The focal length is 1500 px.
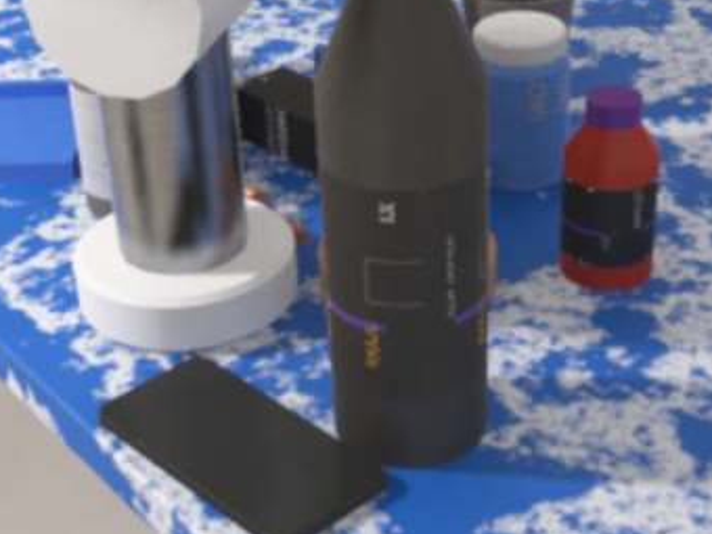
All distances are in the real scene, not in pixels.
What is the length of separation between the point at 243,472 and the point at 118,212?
0.179 metres

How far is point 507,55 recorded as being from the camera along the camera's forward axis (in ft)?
2.925

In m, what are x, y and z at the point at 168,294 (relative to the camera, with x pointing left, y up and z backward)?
(0.099, -0.014, -0.792)

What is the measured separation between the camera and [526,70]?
89.6 cm

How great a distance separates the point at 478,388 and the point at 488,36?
0.892 feet

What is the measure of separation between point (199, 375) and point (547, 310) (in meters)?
0.196

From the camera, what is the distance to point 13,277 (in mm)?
881

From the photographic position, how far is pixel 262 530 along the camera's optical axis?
669mm

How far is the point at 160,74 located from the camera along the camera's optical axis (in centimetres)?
72.6

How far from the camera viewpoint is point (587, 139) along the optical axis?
81.0 centimetres

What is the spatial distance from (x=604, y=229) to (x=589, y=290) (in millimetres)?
41

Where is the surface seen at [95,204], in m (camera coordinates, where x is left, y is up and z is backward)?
(0.163, 0.039, -0.935)

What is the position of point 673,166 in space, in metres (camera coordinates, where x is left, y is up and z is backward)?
(-0.203, 0.064, -0.965)

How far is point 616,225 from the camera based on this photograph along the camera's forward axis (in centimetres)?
81.9

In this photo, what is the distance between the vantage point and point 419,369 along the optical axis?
0.685 meters

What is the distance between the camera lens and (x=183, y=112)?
2.492ft
